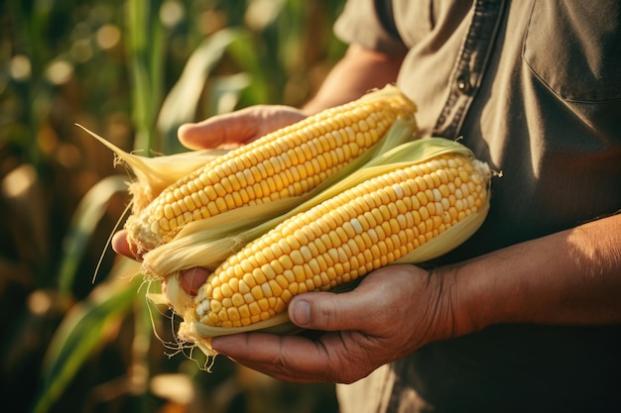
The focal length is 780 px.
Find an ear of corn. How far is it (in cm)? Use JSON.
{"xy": [302, 214], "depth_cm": 45.8}
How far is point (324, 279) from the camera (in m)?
0.45
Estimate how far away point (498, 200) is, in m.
0.48
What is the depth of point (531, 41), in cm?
43.7
